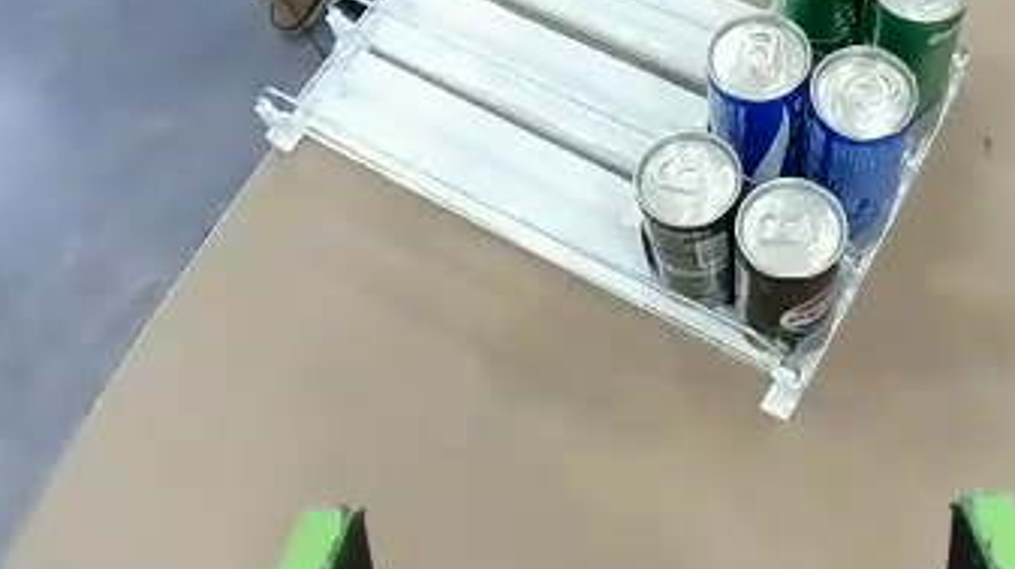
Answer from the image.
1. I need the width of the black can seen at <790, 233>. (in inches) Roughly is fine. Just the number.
2
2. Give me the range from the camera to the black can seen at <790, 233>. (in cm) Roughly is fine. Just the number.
50
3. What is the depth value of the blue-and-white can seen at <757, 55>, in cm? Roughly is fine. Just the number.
52
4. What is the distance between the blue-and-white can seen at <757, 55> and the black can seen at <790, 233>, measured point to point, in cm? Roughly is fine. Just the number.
9
